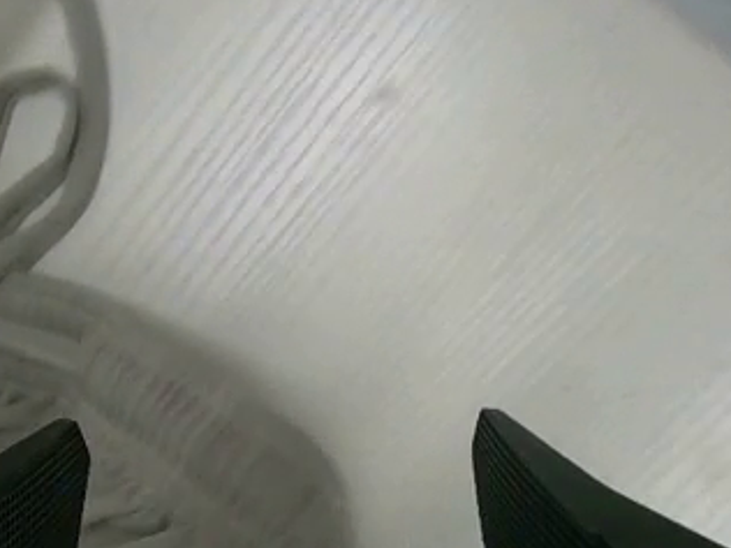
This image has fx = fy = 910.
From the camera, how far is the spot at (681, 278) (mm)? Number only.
255

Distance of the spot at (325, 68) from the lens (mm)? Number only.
261

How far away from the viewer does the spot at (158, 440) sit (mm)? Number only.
257

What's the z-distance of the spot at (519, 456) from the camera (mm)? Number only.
121

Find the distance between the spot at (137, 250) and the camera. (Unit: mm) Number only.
263

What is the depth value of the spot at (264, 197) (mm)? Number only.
261

